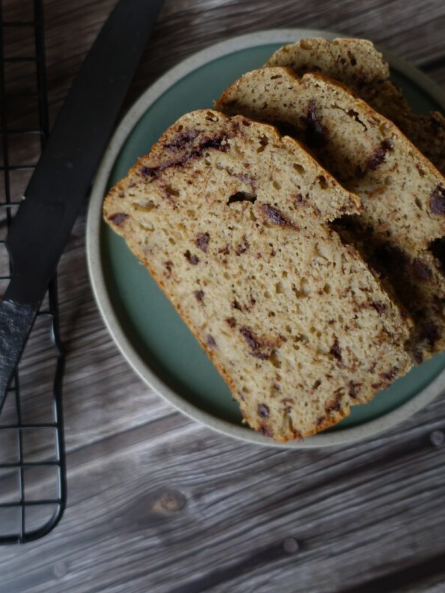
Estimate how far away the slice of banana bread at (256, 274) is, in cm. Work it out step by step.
Endpoints: (171, 125), (366, 403)
True size ~ 12.3 cm
Size in pixels = sqrt((366 - 171)**2 + (403 - 125)**2) = 340 px
Focal length ~ 1210 px
Depth = focal length * true size / size in pixels = 1210 * 12.3 / 340 = 43.8 cm
